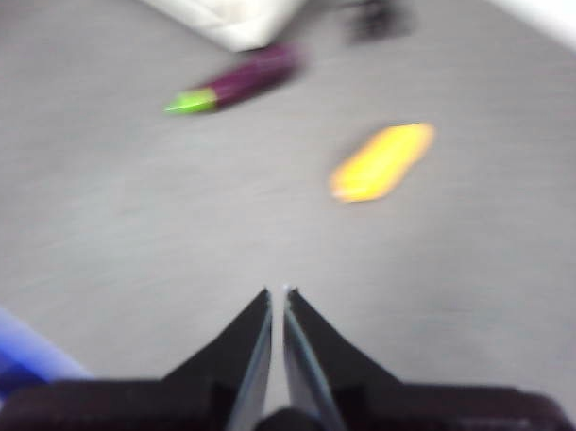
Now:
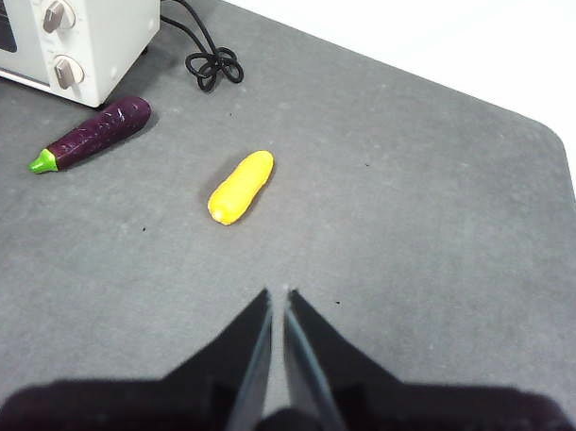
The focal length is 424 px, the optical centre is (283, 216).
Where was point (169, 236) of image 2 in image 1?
[295, 202]
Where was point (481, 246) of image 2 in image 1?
out of view
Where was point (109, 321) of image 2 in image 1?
[230, 280]
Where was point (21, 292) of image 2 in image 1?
[153, 235]
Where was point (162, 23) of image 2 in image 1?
out of view
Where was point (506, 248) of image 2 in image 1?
out of view
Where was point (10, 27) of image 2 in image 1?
out of view
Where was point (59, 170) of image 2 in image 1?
[197, 114]
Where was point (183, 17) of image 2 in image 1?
out of view
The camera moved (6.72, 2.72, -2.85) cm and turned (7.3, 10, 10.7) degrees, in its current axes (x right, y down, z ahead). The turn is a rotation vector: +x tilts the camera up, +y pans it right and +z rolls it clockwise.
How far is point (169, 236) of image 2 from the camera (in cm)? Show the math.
In image 1: (295, 202)
Lens distortion: small
With the camera's turn undone = (295, 202) rotated by (-7.3, -10, -10.7) degrees = (223, 261)
Disparity in x = 223 − 169 = 54 px
Pixels from centre = 223 − 283 = -60 px
Depth = (focal length × move right − pixels from centre × move ahead) / disparity = (424 × 6.72 − (-60) × (-2.85)) / 54 = (2849.28 − 171) / 54 = 2678.28 / 54 = 49.6 cm
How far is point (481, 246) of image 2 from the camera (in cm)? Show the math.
In image 1: out of view, so can't triangulate
Depth ≈ 61.6 cm
